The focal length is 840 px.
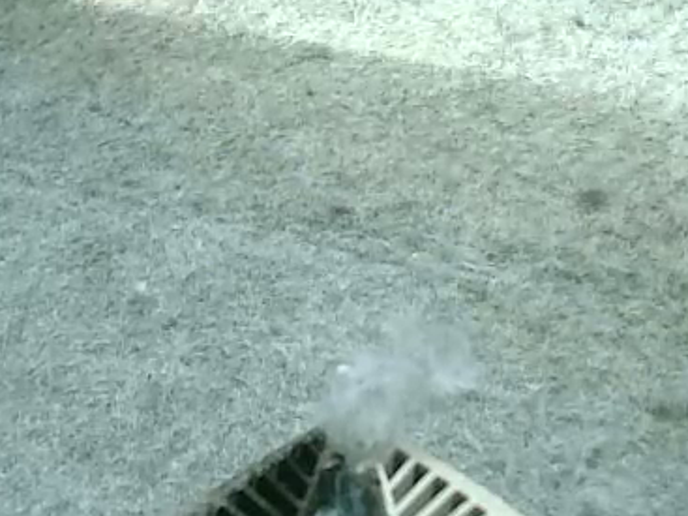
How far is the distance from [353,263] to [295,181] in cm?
3.6

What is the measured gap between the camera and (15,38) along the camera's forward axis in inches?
12.45

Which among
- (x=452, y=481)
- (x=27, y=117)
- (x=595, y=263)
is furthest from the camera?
(x=27, y=117)

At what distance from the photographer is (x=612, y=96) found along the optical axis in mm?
240

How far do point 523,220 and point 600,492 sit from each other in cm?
7.5

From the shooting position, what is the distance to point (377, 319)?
21.4 centimetres

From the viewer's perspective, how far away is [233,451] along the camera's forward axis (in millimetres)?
202

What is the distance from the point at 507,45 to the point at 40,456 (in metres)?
0.177

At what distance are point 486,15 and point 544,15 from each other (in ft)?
0.060

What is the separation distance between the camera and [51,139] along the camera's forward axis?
280mm

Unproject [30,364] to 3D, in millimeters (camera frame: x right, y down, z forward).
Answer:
(-84, 29, 229)

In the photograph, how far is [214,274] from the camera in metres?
0.234

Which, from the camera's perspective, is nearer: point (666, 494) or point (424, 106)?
point (666, 494)

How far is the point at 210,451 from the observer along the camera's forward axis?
203 mm

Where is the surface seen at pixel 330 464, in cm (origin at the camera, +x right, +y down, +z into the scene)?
(-0.2, 3.0, 12.3)

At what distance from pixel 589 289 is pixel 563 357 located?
0.066 ft

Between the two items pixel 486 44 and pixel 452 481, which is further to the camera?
pixel 486 44

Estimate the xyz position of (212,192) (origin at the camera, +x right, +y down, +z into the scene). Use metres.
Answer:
(-0.038, -0.019, 0.252)

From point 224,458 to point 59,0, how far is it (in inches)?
7.96

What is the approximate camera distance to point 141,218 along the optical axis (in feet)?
0.826

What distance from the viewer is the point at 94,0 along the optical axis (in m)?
0.319

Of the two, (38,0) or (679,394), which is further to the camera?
(38,0)

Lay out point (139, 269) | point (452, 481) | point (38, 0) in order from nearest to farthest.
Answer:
point (452, 481) < point (139, 269) < point (38, 0)
